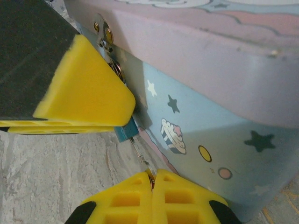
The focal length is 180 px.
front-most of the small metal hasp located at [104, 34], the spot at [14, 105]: The spot at [14, 105].
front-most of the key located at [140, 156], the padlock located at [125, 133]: The padlock.
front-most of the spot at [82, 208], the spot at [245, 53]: The spot at [245, 53].
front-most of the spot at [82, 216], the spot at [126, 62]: The spot at [82, 216].
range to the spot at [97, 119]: 7.6 centimetres.
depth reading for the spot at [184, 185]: 7.5 centimetres.
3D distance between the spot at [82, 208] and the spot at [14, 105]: 4.1 centimetres.
